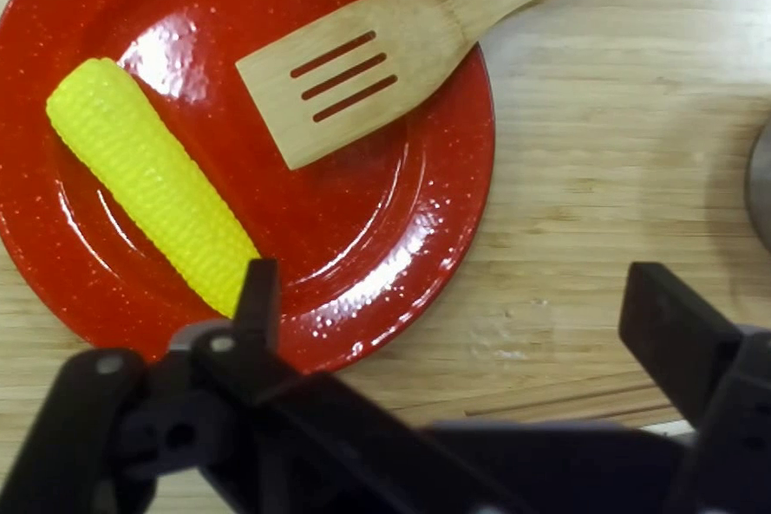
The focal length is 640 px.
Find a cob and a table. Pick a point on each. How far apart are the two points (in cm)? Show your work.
Cob: at (156, 185), depth: about 29.4 cm
Table: at (564, 236), depth: about 34.8 cm
Offset in the image plane: about 20.9 cm
Depth offset = 34.8 - 29.4 = 5.4 cm
Straight-line distance = sqrt(offset in the image plane^2 + depth offset^2) = sqrt(20.9^2 + 5.4^2) = 21.6 cm
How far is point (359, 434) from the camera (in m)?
0.086
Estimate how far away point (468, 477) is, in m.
0.075
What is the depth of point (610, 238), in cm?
34.9
